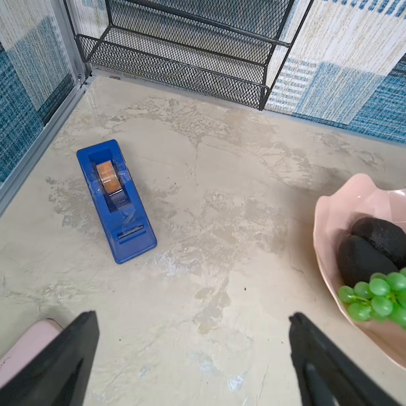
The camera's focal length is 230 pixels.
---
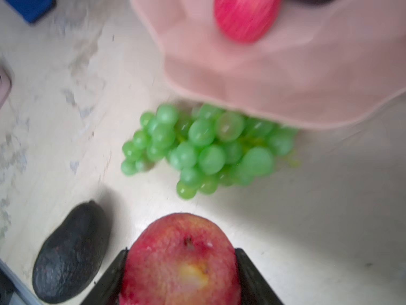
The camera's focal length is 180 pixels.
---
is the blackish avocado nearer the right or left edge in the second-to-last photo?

right

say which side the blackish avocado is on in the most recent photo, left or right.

left

